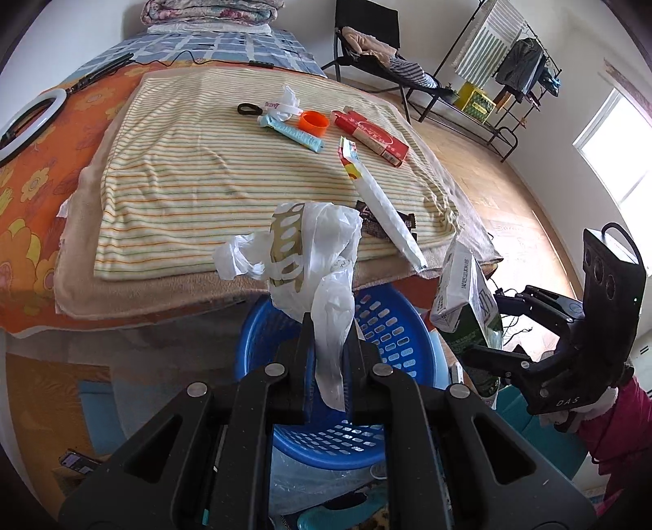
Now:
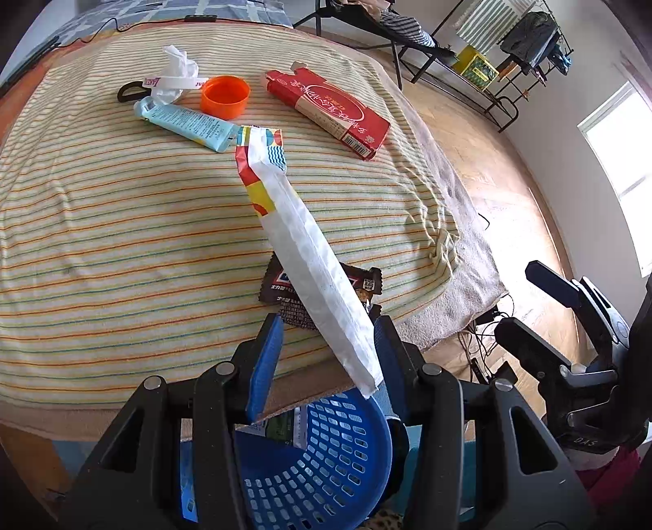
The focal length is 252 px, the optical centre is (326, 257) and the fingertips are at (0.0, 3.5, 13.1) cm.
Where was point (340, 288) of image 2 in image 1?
[396, 217]
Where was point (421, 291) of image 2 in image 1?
[437, 236]
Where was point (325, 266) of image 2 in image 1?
[389, 204]
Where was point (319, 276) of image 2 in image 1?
[386, 207]
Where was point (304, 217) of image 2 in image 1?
[375, 183]
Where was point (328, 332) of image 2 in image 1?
[393, 235]
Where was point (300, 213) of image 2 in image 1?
[373, 180]
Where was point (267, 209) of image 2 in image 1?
[357, 176]
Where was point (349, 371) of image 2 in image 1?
[407, 256]
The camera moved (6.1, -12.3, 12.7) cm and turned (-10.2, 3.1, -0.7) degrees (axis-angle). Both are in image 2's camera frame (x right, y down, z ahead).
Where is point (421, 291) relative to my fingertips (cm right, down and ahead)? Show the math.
Same point in image 1: (437, 236)
Lens distortion: small
Corrected for the turn = (437, 236) rotated by (10.2, -3.1, 0.7) degrees = (425, 192)
Shift in y = 192 - 291 = -99 px
Pixels from centre = 192 - 257 = -65 px
Depth = (focal length * move down - pixels from centre * move ahead) / shift = (252 * (-12.3) - (-65) * 12.7) / (-99) = (-3099.6 - (-825.5)) / (-99) = -2274.1 / (-99) = 23.0 cm
Right of the camera ~ 9.2 cm
Down from the camera ~ 3.3 cm
From the fingertips = (right, down, depth) - fingertips = (9.2, 3.3, 23.0) - (0.0, 3.5, 13.1) = (9.2, -0.2, 9.9) cm
Would closing now pinch that exact spot? no
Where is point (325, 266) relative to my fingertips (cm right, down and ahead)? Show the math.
Same point in image 1: (389, 204)
Lens distortion: small
Corrected for the turn = (389, 204) rotated by (10.2, -3.1, 0.7) degrees = (379, 157)
Shift in y = 157 - 266 = -109 px
Pixels from centre = 157 - 257 = -100 px
Depth = (focal length * move down - pixels from centre * move ahead) / shift = (252 * (-12.3) - (-100) * 12.7) / (-109) = (-3099.6 - (-1270)) / (-109) = -1829.6 / (-109) = 16.8 cm
Right of the camera = (x - centre x) * depth / focal length = (325 - 326) * 16.8 / 252 = -0.1 cm
Down from the camera = (y - centre y) * depth / focal length = (266 - 257) * 16.8 / 252 = 0.6 cm
From the fingertips = (right, down, depth) - fingertips = (-0.1, 0.6, 16.8) - (0.0, 3.5, 13.1) = (-0.1, -2.9, 3.7) cm
Would closing now pinch that exact spot? no
